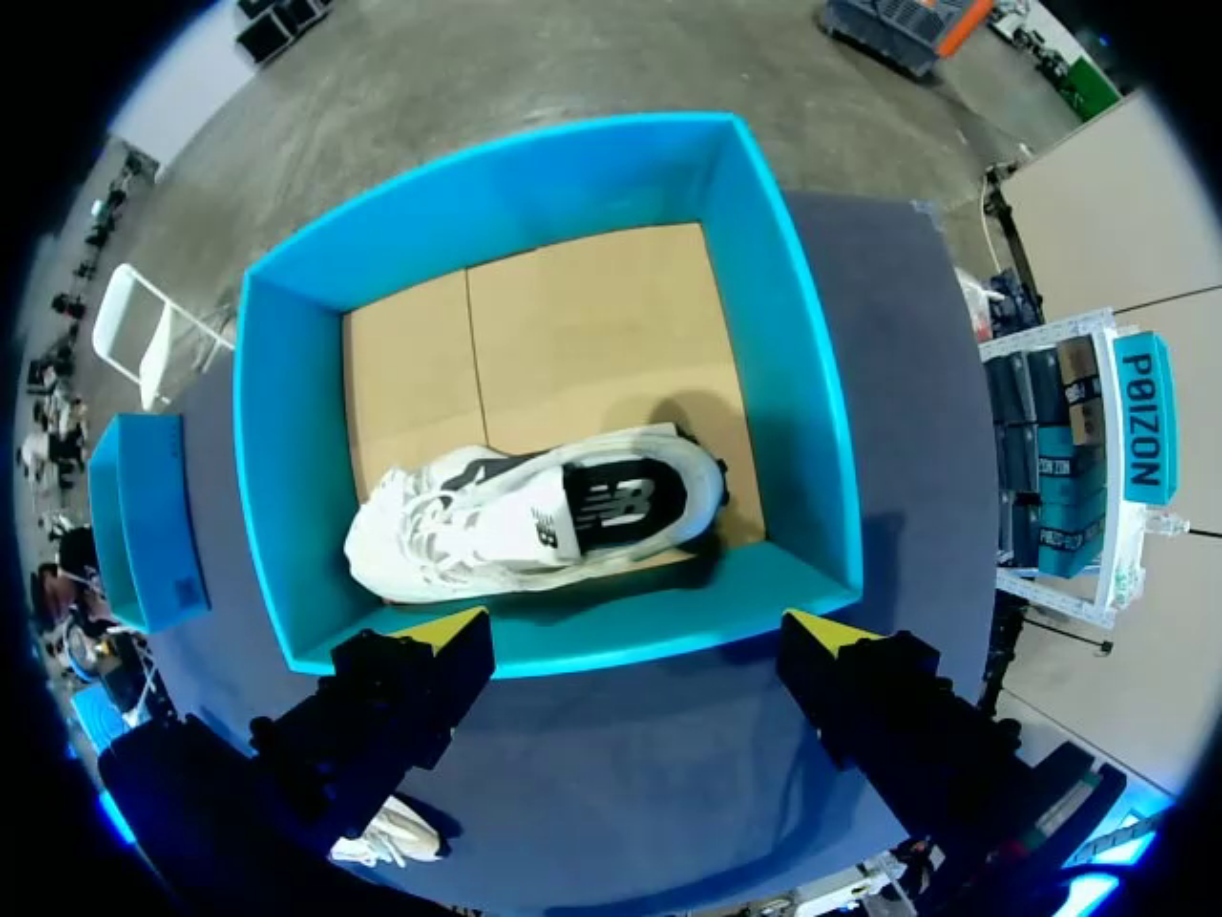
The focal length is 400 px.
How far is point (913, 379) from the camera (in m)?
0.33
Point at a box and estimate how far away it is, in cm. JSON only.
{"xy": [583, 180], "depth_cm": 22.6}
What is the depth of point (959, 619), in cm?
33.5
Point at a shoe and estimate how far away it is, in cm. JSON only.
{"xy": [478, 524], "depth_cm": 22.9}
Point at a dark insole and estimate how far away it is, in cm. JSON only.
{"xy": [621, 501], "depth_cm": 27.2}
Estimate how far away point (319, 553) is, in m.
0.24
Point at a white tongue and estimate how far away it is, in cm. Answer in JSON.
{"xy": [524, 530], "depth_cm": 22.2}
